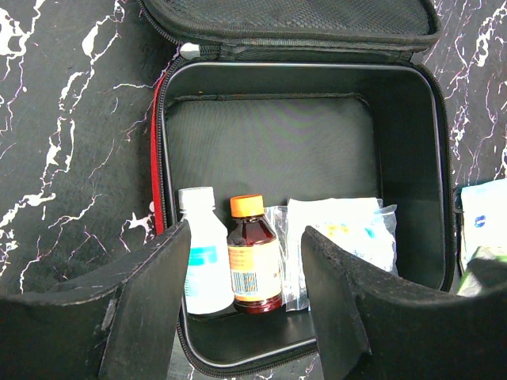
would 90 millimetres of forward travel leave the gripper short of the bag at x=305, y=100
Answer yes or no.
yes
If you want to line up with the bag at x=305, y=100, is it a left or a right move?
right
